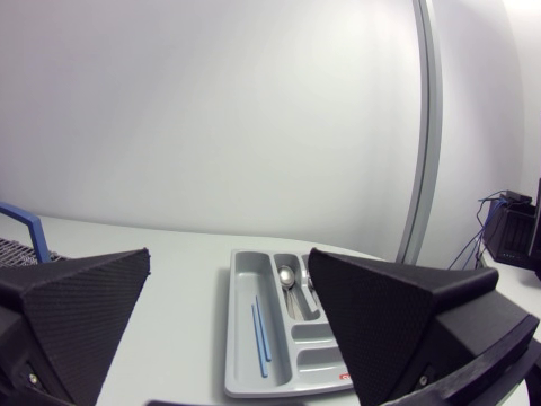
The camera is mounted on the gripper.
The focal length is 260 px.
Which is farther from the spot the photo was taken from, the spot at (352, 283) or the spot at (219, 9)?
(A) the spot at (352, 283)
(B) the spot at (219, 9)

B

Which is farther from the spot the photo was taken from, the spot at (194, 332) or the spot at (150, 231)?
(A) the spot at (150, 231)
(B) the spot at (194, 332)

A

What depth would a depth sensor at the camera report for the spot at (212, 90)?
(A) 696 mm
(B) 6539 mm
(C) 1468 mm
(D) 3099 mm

A

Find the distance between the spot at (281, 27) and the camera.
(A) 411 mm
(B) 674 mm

B

